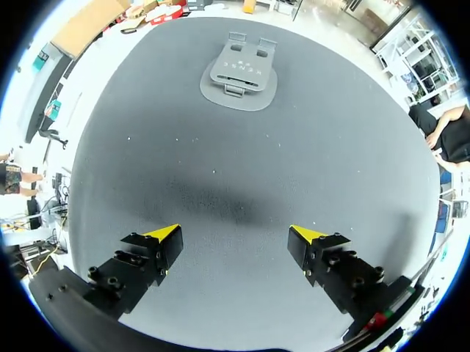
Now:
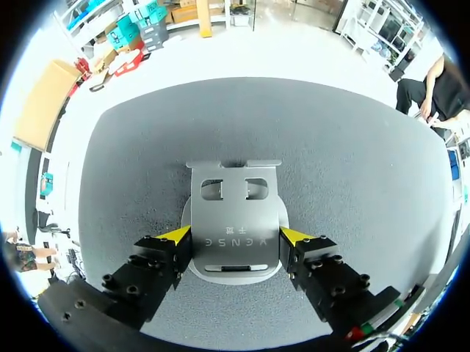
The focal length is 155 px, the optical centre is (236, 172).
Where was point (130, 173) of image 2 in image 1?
[181, 44]
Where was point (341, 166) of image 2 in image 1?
[319, 78]
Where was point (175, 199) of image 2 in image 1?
[209, 56]
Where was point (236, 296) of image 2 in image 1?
[225, 118]
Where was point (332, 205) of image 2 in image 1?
[309, 90]
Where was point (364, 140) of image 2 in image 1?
[343, 79]
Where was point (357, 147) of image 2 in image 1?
[336, 78]
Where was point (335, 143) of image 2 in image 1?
[318, 67]
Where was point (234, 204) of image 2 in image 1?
[247, 55]
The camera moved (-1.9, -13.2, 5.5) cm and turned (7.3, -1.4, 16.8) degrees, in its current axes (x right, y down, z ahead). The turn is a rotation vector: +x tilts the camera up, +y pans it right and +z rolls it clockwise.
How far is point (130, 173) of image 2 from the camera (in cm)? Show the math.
Same point in image 1: (181, 44)
Lens distortion: too large to triangulate
Depth by eye ≈ 12.2 cm
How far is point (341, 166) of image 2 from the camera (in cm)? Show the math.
Same point in image 1: (319, 78)
Lens distortion: too large to triangulate
Depth by eye ≈ 12.3 cm
